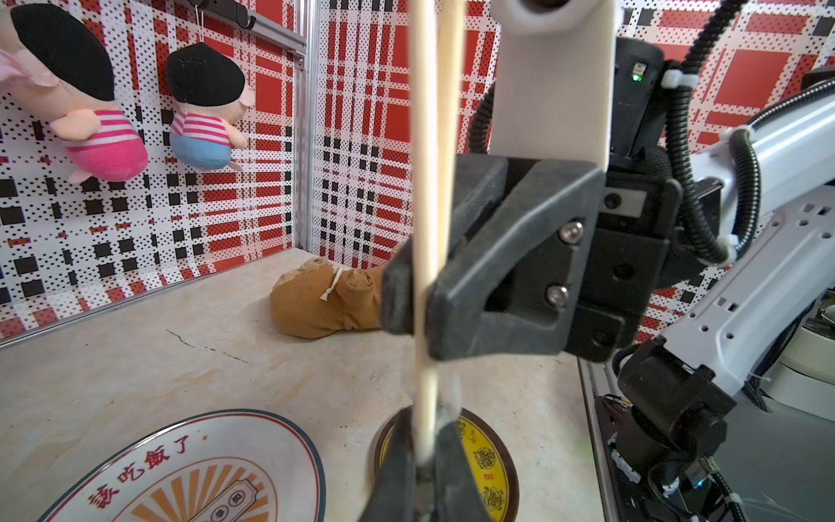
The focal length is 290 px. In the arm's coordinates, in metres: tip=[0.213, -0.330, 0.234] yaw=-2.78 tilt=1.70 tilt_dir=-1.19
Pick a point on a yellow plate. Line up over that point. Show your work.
Yellow plate: pixel (491, 463)
Going straight down, the gripper lands at: (422, 424)
Offset right in the picture ≈ 0.113 m
Offset up in the picture ≈ 0.165 m, ignoring height (the point only appears below the landing spot because of the viewpoint)
Picture right, in the arm's axes = (cos(yaw), sin(yaw)) = (cos(-2.78), sin(-2.78)) = (-0.935, -0.354)
Picture up, in the arm's axes = (-sin(yaw), cos(yaw)) = (0.354, -0.935)
Move = offset right × picture right + offset up × picture up = 0.113 × (-0.935, -0.354) + 0.165 × (0.354, -0.935) = (-0.047, -0.194) m
New position = tip + move = (0.213, -0.330) + (-0.047, -0.194) = (0.166, -0.524) m
Distance to move = √((-0.047)² + (-0.194)²) = 0.200 m
Lined up to begin with (within 0.02 m)? 0.200 ≥ 0.02, so no
